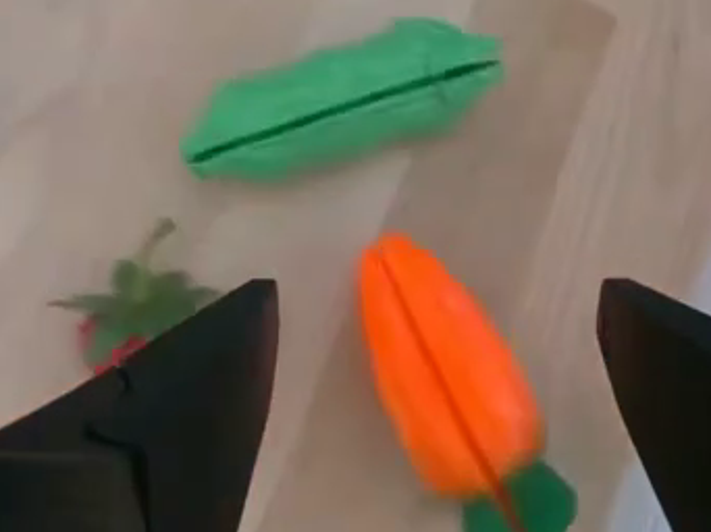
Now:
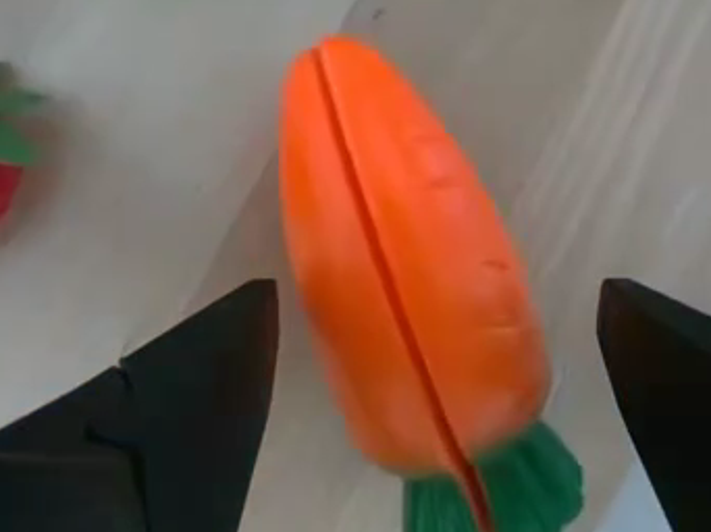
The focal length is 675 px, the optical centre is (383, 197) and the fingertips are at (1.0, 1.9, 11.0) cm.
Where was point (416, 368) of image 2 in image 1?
[461, 430]
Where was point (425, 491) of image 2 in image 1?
[473, 509]
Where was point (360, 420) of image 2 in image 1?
[424, 464]
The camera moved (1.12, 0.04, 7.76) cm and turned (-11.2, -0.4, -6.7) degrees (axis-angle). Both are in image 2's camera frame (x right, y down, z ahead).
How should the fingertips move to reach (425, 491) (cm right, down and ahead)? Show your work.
Same point in image 1: (473, 509)
Lens distortion: small
With the camera's turn undone = (473, 509) rotated by (11.2, 0.4, 6.7) degrees = (444, 369)
Disparity in y = 369 − 491 = -122 px
Pixels from centre = 369 − 197 = 172 px
Depth = (focal length × move down − pixels from centre × move ahead) / disparity = (675 × 0.04 − 172 × 7.76) / (-122) = (27 − 1334.72) / (-122) = -1307.72 / (-122) = 10.7 cm
Right of the camera = (x − centre x) × depth / focal length = (425 − 383) × 10.7 / 675 = 0.7 cm
Down from the camera = (y − centre y) × depth / focal length = (491 − 197) × 10.7 / 675 = 4.7 cm
Offset = (right, down, depth) − fingertips = (0.7, 4.7, 10.7) − (1.0, 1.9, 11.0) = (-0.3, 2.8, -0.3) cm
Between the fingers? no
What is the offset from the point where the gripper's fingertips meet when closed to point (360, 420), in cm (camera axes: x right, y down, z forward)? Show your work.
Same point in image 1: (424, 464)
Lens distortion: small
With the camera's turn undone = (424, 464) rotated by (11.2, 0.4, 6.7) degrees = (404, 324)
Disparity in y = 324 − 420 = -96 px
Pixels from centre = 324 − 197 = 127 px
Depth = (focal length × move down − pixels from centre × move ahead) / disparity = (675 × 0.04 − 127 × 7.76) / (-96) = (27 − 985.52) / (-96) = -958.52 / (-96) = 10.0 cm
Right of the camera = (x − centre x) × depth / focal length = (360 − 383) × 10.0 / 675 = -0.3 cm
Down from the camera = (y − centre y) × depth / focal length = (420 − 197) × 10.0 / 675 = 3.3 cm
Offset = (right, down, depth) − fingertips = (-0.3, 3.3, 10.0) − (1.0, 1.9, 11.0) = (-1.3, 1.4, -1.0) cm
Between the fingers? yes
